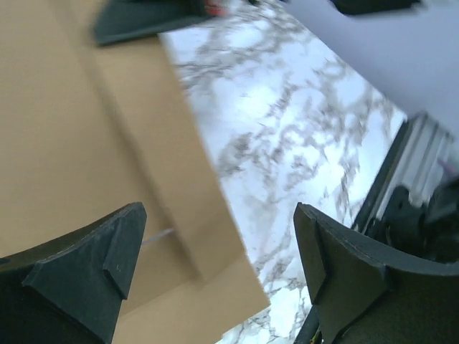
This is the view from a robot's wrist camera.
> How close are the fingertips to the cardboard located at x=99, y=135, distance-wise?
12.7 cm.
